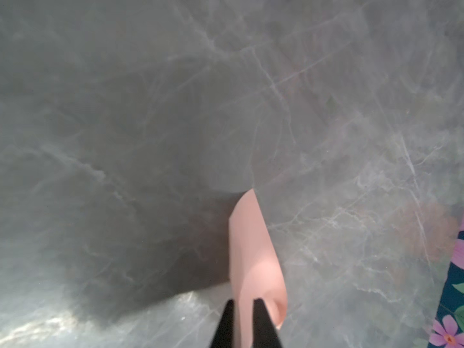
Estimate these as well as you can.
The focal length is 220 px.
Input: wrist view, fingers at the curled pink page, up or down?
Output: up
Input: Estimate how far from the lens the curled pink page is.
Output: 10.4 centimeters
